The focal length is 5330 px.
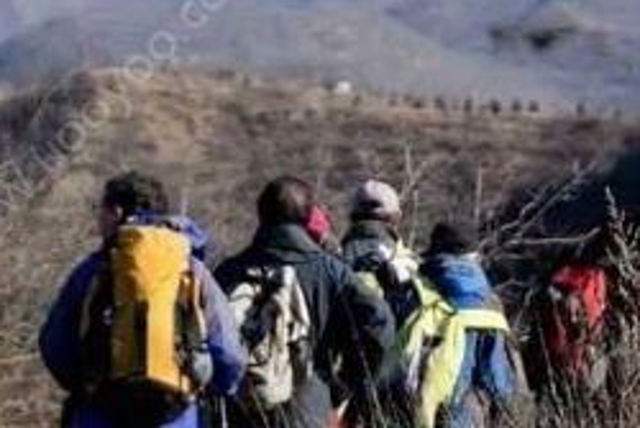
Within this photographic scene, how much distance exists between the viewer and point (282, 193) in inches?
725

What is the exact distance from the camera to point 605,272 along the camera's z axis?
20.8m

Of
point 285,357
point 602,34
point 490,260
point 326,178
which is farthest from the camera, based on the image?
point 326,178

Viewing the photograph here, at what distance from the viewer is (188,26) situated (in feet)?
159

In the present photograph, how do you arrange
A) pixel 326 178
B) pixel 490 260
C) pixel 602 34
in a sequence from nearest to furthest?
pixel 602 34 → pixel 490 260 → pixel 326 178

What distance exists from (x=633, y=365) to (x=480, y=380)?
134 inches

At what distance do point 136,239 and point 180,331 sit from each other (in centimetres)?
32

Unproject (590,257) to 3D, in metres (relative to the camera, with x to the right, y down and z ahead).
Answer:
(1.06, 0.17, 20.83)

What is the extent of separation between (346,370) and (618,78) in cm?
192

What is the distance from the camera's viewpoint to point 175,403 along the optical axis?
16.8 meters

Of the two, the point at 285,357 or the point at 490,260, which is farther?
the point at 490,260

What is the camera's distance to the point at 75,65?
37425 mm

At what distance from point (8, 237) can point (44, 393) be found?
38.6 inches

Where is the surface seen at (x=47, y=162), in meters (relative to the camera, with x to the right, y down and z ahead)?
(-1.66, -0.31, 32.41)

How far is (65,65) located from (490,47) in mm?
23895

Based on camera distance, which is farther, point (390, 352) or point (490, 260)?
point (490, 260)

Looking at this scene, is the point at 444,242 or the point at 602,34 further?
the point at 444,242

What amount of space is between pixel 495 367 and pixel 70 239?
771cm

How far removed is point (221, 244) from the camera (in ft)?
109

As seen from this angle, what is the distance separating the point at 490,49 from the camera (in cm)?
1533

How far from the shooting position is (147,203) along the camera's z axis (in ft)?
56.3

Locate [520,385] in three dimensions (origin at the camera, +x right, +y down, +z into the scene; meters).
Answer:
(0.74, 0.63, 19.49)

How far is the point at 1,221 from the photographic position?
2578 centimetres
